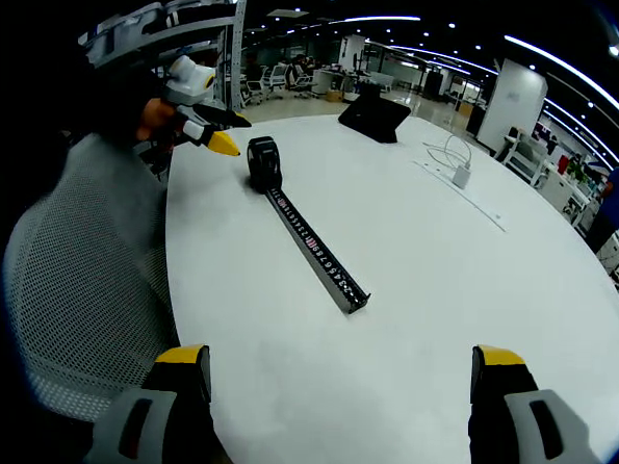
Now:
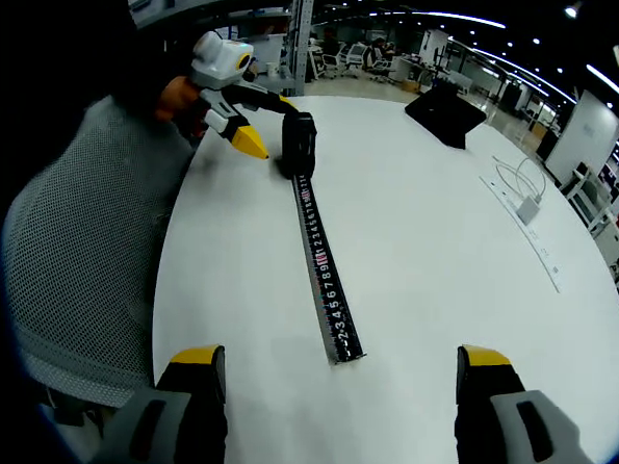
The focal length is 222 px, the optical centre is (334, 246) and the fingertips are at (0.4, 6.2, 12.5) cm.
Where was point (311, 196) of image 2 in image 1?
[287, 202]
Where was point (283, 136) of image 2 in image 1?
[248, 159]
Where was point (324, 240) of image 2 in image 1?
[309, 231]
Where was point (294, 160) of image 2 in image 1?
[263, 179]
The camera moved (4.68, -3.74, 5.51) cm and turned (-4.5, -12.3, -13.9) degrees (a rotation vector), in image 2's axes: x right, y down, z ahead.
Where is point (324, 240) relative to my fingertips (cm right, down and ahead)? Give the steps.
Match in image 1: (309, 231)
Lens distortion: small
With the camera's turn undone = (309, 231) rotated by (4.5, 12.3, 13.9) degrees = (363, 214)
Parallax in x = 363 - 324 = 39 px
Pixels from centre = 363 - 334 = 29 px
Depth = (focal length * move right - pixels from centre * move ahead) / parallax = (222 * 4.68 - 29 * 5.51) / 39 = (1038.96 - 159.79) / 39 = 879.17 / 39 = 22.5 cm
Right of the camera = (x - centre x) * depth / focal length = (324 - 334) * 22.5 / 222 = -1.0 cm
Down from the camera = (y - centre y) * depth / focal length = (240 - 246) * 22.5 / 222 = -0.6 cm
From the fingertips = (right, down, depth) - fingertips = (-1.0, -0.6, 22.5) - (0.4, 6.2, 12.5) = (-1.4, -6.8, 10.0) cm
Between the fingers? no
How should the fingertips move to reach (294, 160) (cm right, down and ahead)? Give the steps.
Match in image 1: (263, 179)
Lens distortion: small
With the camera's turn undone = (263, 179) rotated by (4.5, 12.3, 13.9) degrees = (331, 153)
Parallax in x = 331 - 294 = 37 px
Pixels from centre = 331 - 334 = -3 px
Depth = (focal length * move right - pixels from centre * move ahead) / parallax = (222 * 4.68 - (-3) * 5.51) / 37 = (1038.96 - (-16.53)) / 37 = 1055.49 / 37 = 28.5 cm
Right of the camera ≈ -5.5 cm
Down from the camera ≈ -11.9 cm
From the fingertips = (right, down, depth) - fingertips = (-5.5, -11.9, 28.5) - (0.4, 6.2, 12.5) = (-5.9, -18.1, 16.0) cm
Between the fingers? no
